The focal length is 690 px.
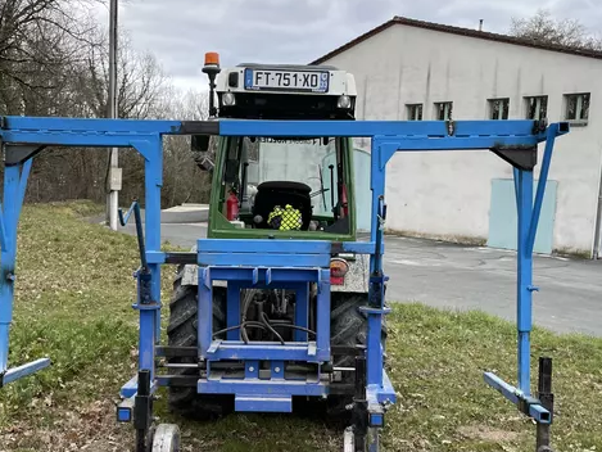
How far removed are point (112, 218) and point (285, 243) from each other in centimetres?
1578

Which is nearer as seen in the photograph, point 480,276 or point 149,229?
point 149,229

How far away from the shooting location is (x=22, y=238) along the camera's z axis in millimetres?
16321

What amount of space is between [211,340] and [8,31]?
81.8ft

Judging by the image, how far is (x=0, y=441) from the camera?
4673mm

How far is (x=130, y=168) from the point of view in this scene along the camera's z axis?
1468 inches

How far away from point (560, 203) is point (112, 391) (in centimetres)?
1695

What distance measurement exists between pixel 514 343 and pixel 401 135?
500 cm

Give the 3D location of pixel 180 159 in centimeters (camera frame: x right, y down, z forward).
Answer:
(-720, -391, 4117)

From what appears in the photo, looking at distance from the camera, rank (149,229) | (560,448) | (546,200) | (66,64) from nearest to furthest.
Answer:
(149,229) < (560,448) < (546,200) < (66,64)

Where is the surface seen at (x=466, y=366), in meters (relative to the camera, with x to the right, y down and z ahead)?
(1.76, 1.50, 7.29)

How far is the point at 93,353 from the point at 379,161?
3961mm

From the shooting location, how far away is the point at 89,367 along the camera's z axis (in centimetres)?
650

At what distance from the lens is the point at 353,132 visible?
13.8 ft

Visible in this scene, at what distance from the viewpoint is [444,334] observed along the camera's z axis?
8637 millimetres

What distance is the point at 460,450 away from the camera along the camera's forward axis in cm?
502

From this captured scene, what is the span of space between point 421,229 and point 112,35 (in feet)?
40.0

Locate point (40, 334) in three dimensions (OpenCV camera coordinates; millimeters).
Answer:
(-2765, 1150, 7170)

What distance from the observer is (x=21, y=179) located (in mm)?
4344

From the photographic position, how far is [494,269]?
1649 cm

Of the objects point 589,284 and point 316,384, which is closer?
point 316,384

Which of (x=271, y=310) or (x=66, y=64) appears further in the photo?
(x=66, y=64)

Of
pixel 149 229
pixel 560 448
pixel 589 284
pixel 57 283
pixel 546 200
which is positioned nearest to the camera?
pixel 149 229
